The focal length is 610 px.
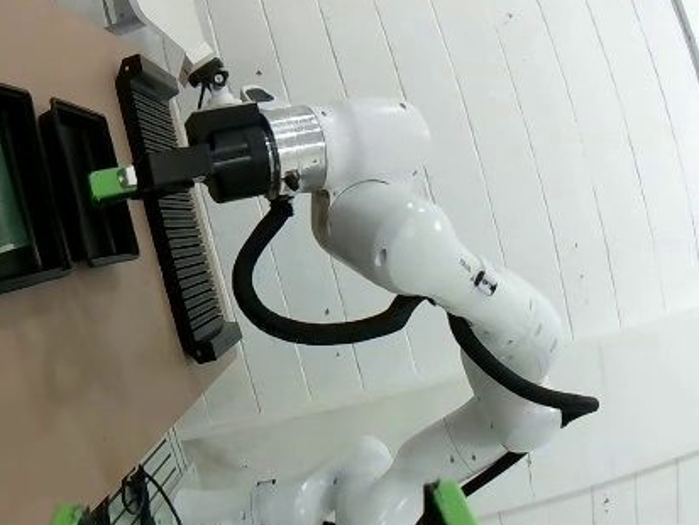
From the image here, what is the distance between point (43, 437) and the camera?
1.540 ft

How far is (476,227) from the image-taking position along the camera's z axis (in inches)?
80.31

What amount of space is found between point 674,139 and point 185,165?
6.591 feet

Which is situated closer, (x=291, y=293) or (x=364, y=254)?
(x=364, y=254)

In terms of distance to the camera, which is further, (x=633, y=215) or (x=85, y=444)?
(x=633, y=215)

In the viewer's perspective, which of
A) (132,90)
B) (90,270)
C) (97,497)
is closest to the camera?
(97,497)

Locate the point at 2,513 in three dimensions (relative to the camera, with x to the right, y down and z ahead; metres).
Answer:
(-0.261, 0.189, 0.382)

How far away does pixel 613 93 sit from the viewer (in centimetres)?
199.9

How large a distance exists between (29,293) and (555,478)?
1952mm

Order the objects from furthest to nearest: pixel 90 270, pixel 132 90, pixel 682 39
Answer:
pixel 682 39 > pixel 132 90 > pixel 90 270

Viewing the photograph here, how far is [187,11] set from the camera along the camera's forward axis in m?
1.506

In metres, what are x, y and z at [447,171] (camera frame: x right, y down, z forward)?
(0.334, -0.307, 2.041)

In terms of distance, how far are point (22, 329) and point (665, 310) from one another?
2.100 meters

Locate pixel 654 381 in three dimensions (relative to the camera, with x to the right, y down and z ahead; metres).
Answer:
(1.080, 0.394, 1.944)

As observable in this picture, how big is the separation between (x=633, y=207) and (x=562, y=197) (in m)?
0.273

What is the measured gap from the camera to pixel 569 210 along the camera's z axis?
2.026m

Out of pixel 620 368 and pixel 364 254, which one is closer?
pixel 364 254

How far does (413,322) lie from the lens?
205.2cm

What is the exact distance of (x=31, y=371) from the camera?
47.7 centimetres

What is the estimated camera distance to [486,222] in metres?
2.038

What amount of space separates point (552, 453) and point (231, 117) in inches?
72.43

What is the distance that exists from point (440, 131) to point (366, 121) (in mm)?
1519

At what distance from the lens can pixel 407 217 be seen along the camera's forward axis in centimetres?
54.0
